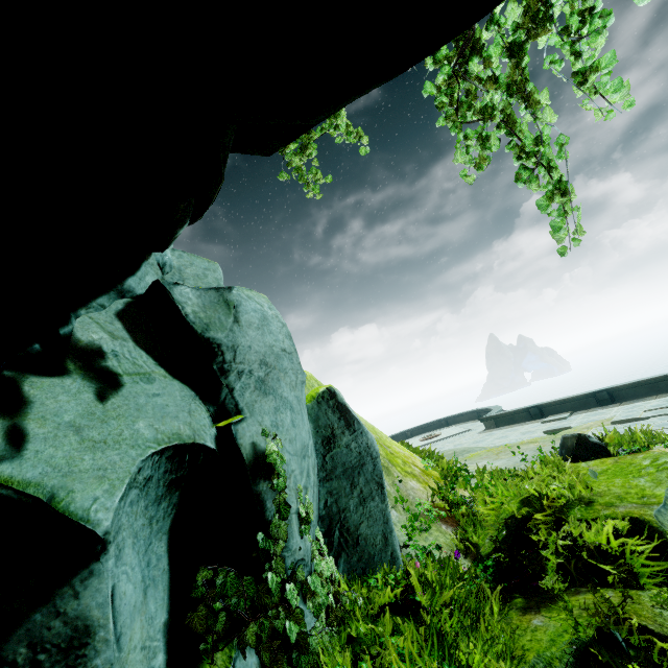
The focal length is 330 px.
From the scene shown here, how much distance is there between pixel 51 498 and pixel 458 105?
17.5ft

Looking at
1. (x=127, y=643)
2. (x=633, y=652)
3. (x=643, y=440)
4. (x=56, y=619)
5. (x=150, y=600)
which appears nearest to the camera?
(x=56, y=619)

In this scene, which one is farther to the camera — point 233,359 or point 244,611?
point 233,359

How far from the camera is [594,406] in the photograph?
1852cm

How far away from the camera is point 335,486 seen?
4.67 meters

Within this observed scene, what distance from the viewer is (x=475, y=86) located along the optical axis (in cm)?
377

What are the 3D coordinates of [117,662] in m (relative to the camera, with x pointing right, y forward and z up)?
(-1.41, 2.17, -2.13)

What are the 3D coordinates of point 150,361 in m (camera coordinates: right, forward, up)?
(-1.94, 3.53, -0.29)

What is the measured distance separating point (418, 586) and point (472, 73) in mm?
5865

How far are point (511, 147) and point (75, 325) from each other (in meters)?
4.87

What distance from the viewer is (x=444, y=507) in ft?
21.1

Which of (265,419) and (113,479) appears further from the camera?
(265,419)

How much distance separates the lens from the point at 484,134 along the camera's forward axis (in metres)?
3.96

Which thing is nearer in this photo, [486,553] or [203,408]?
[203,408]

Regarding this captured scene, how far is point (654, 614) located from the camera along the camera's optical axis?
2.98 metres

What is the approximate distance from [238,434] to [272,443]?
384 millimetres

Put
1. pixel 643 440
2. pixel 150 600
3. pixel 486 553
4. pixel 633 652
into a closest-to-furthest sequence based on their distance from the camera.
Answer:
pixel 150 600, pixel 633 652, pixel 486 553, pixel 643 440

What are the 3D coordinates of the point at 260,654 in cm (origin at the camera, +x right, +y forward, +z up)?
(-61, 278, -267)

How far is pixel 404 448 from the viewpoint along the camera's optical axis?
905cm

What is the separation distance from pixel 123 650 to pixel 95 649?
0.68 feet

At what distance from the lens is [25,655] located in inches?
75.4

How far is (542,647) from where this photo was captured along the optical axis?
2.96 meters

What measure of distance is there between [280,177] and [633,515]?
605 centimetres
